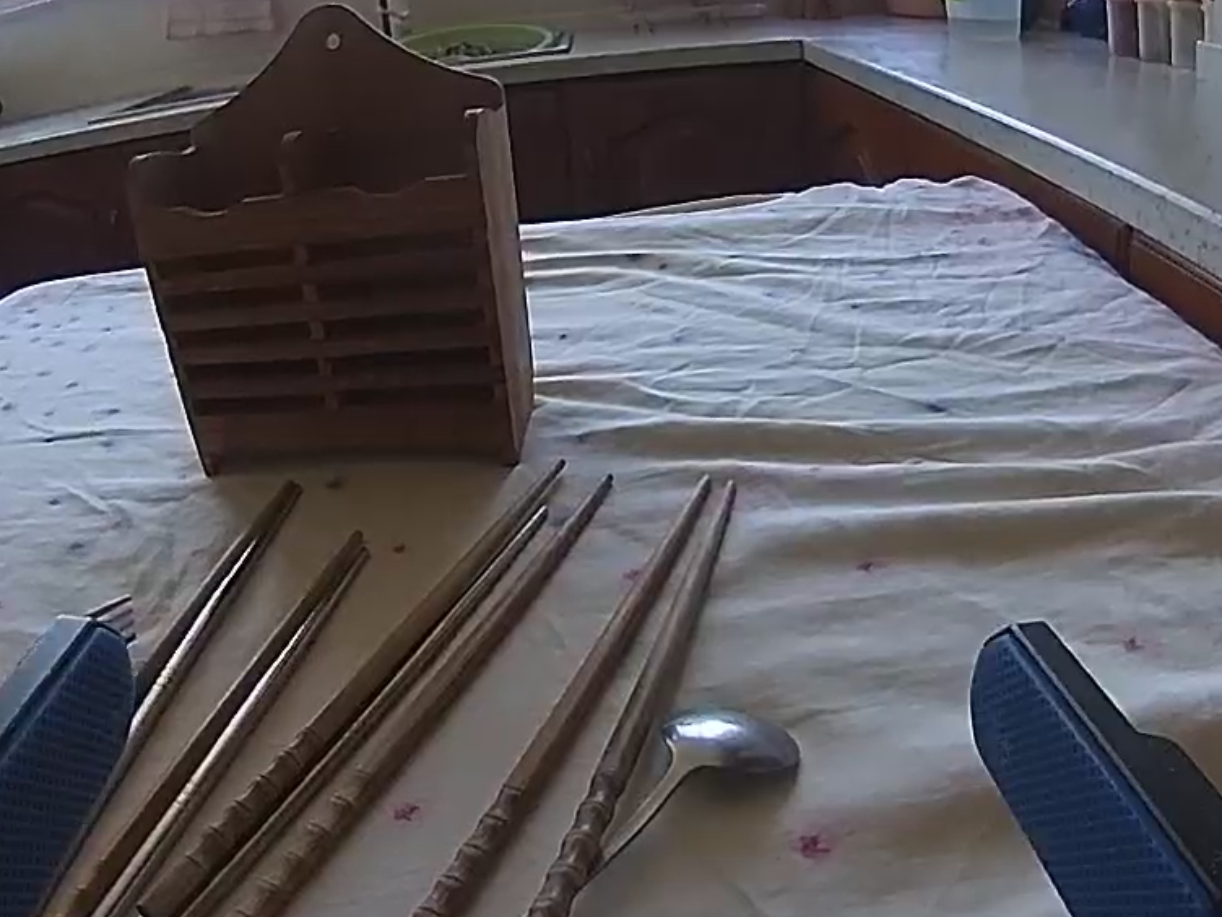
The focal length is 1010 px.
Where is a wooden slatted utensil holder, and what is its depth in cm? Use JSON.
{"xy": [351, 293], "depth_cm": 38.3}
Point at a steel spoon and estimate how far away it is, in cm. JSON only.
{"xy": [732, 750], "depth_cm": 23.0}
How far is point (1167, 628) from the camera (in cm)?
24.4
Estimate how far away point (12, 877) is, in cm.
7.0
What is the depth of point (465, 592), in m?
0.315
